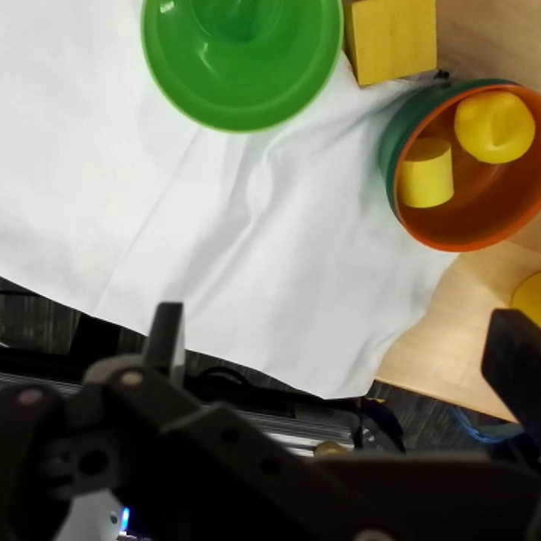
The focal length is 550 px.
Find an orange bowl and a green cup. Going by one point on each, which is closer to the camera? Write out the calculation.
Orange bowl: pixel (503, 192), depth ≈ 42.7 cm
Green cup: pixel (240, 53), depth ≈ 31.2 cm
Comparison: 31.2 < 42.7
Closer to the camera: green cup
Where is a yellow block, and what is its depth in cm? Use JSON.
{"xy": [390, 25], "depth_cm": 34.2}
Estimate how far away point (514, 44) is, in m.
0.40
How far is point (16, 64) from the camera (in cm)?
38.1
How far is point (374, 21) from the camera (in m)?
0.34
